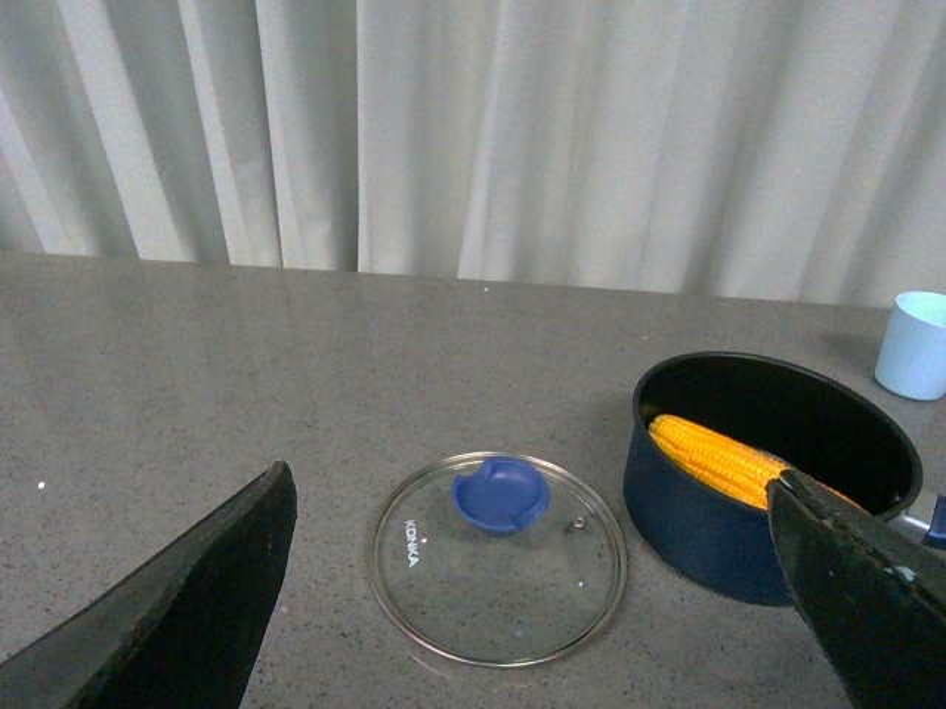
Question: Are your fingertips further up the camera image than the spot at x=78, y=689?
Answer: yes

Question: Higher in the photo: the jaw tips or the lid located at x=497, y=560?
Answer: the jaw tips

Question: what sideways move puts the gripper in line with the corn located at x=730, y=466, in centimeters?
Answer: right: 15.3 centimeters

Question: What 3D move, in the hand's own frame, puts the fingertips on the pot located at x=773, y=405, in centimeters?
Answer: right: 22.1 centimeters / down: 18.2 centimeters / forward: 29.3 centimeters

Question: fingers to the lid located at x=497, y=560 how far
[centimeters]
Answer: 29.9 centimeters

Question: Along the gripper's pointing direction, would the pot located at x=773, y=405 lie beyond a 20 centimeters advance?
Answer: yes

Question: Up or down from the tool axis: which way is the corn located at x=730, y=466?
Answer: down

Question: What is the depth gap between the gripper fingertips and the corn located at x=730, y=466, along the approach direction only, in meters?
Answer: 0.208 meters

